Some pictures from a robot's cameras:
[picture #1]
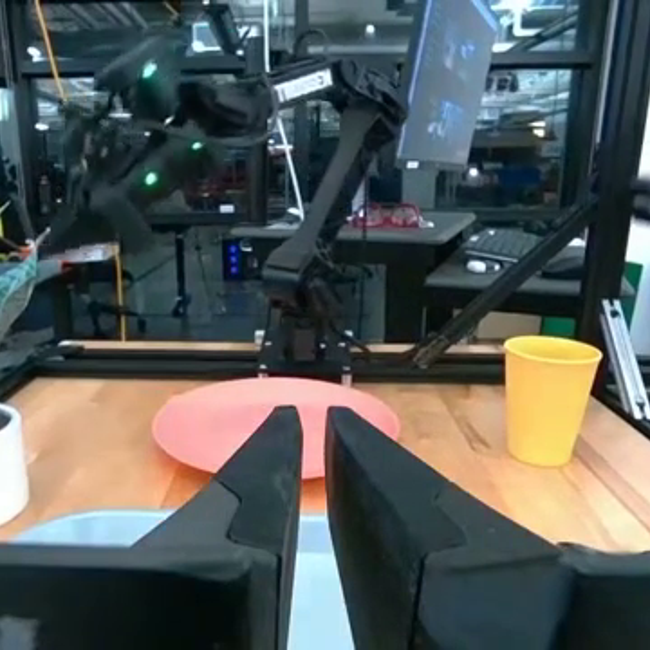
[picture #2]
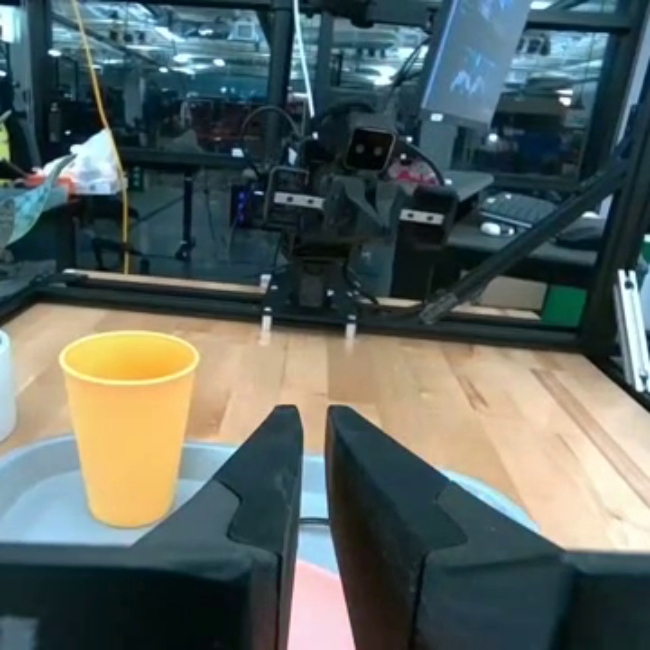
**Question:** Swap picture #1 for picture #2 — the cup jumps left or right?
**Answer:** Left

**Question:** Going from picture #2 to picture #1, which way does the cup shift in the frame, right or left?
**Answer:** Right

